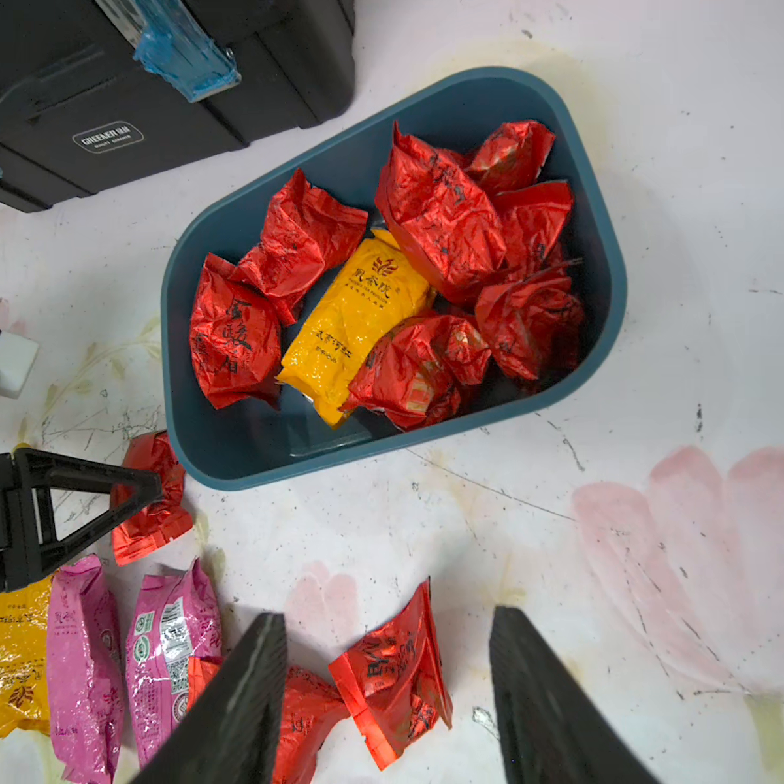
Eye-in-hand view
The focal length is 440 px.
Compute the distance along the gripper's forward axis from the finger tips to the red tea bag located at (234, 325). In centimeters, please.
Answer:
Roughly 20.4 cm.
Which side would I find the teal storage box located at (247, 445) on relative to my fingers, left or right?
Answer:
That's left.
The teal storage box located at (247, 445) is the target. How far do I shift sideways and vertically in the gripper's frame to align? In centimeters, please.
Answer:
Shift 9.0 cm left and 7.3 cm down.
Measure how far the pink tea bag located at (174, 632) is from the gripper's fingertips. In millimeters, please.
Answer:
I'd put it at 240 mm.
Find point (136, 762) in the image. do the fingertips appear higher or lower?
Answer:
In the image, the fingertips appear higher than point (136, 762).
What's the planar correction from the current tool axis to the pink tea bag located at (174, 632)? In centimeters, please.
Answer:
Shift 13.2 cm left and 16.4 cm down.
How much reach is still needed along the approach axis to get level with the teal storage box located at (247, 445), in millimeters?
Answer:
Around 176 mm forward.
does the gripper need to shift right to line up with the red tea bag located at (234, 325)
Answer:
nope
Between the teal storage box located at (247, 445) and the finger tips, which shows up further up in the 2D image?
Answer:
The teal storage box located at (247, 445) is further up in the 2D image.
